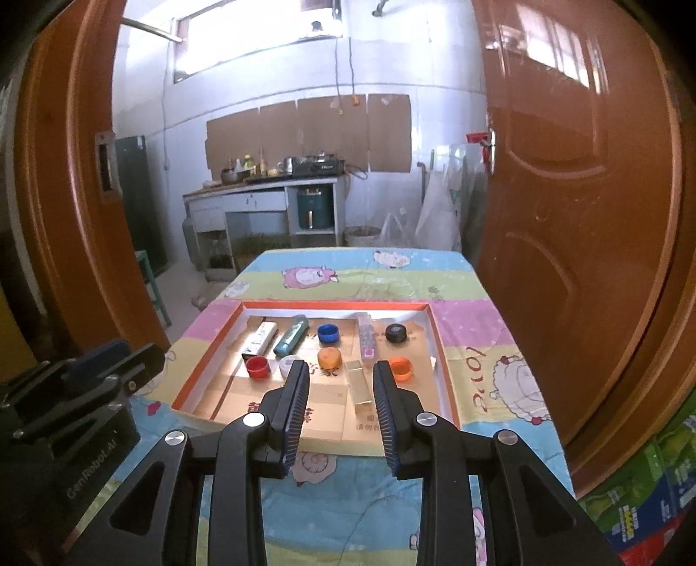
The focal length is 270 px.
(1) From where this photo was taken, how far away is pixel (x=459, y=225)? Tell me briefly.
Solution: Roughly 1.42 m from the viewpoint.
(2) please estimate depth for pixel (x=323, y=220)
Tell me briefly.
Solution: Estimated at 1.80 m.
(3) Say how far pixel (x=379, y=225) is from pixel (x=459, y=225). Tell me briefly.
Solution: I'd say 0.78 m.
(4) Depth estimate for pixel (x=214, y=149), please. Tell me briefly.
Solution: Its depth is about 1.97 m.
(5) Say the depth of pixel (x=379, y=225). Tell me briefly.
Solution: I'd say 2.08 m.
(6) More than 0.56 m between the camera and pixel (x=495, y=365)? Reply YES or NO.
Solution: NO.
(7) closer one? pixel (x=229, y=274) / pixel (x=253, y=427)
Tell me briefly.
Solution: Pretty sure it's pixel (x=253, y=427).
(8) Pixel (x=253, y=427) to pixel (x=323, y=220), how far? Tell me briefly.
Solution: Just about 1.82 m.
